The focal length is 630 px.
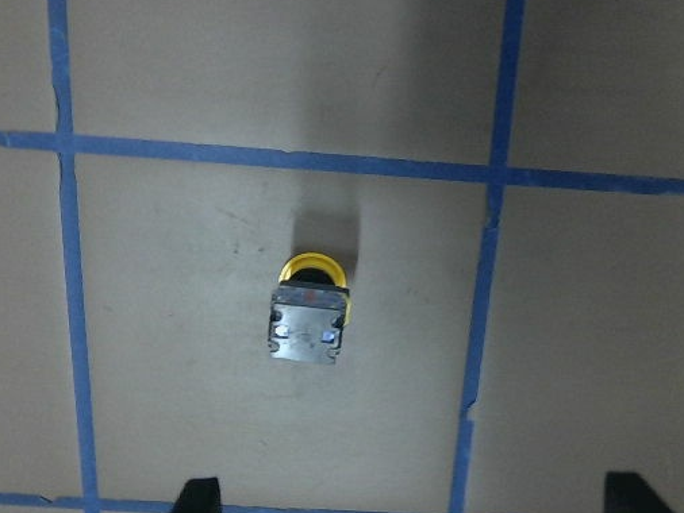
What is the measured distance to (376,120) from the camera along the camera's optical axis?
1.020 feet

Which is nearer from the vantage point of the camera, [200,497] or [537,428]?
[200,497]

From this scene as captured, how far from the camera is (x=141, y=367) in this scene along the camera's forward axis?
1.170 feet

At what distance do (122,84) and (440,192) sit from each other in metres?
0.17

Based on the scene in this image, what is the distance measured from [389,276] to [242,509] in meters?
0.17

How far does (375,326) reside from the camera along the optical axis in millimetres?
346

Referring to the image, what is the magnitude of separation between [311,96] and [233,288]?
110 millimetres

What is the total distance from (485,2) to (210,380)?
0.25 m

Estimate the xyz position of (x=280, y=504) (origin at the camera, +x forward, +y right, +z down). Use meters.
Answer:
(0.383, -0.038, 0.152)

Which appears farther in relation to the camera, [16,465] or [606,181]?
[16,465]

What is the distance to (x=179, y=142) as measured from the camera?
31.7 cm

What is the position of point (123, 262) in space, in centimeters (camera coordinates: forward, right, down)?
(33.7, -11.6, 0.3)

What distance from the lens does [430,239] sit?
33.0cm

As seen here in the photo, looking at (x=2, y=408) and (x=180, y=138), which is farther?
(x=2, y=408)

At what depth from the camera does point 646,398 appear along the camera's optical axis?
357 millimetres

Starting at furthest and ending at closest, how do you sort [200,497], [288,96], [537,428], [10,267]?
[537,428] → [10,267] → [288,96] → [200,497]

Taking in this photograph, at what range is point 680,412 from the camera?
35.9 cm

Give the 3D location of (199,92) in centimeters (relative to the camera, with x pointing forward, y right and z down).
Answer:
(31.0, -7.0, -8.0)

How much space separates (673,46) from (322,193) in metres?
0.19

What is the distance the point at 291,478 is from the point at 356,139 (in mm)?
206

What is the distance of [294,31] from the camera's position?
30.1cm

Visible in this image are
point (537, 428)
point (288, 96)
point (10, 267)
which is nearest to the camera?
point (288, 96)

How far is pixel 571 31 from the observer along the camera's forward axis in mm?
298
